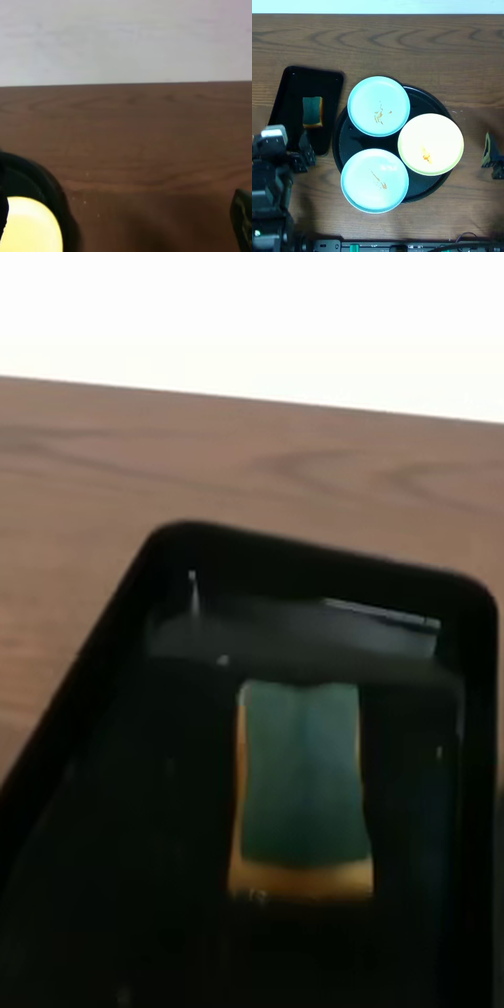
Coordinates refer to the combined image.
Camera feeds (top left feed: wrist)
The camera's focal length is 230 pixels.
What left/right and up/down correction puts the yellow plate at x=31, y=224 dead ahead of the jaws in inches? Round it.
4 inches left and 6 inches down
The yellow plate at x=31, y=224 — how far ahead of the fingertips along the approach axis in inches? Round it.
5 inches
